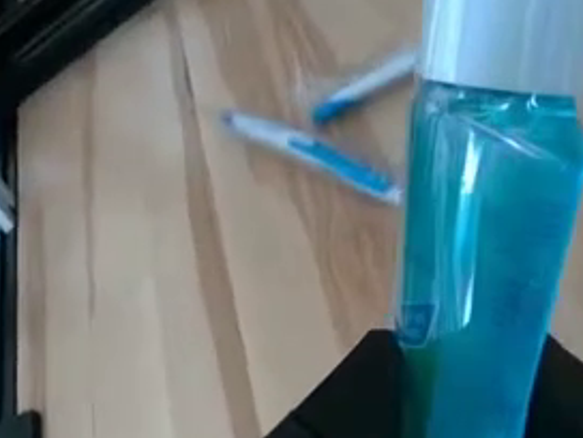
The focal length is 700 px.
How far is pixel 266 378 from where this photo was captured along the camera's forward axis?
0.289 meters

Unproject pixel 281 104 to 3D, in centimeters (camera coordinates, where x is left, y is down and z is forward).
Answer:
(0.4, -5.7, 35.4)

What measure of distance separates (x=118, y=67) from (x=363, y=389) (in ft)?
1.348

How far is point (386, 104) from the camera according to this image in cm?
31.3

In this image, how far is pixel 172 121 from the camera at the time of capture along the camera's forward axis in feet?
1.316

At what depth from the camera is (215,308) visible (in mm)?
323

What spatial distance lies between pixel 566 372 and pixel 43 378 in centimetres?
33.7

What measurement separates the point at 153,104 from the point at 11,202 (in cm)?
11.7

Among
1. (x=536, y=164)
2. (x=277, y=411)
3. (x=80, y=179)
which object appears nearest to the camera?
(x=536, y=164)

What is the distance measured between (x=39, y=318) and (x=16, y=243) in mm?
66

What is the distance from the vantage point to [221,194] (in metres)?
0.352

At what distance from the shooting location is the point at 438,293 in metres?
0.086

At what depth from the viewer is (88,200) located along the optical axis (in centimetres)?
41.6

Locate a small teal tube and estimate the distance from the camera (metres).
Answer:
(485, 258), 0.082 metres

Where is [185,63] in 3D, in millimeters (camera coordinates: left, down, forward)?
(60, -90, 419)

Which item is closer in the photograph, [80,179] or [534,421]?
[534,421]

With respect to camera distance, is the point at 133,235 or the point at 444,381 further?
the point at 133,235

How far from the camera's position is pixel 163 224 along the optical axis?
0.369m
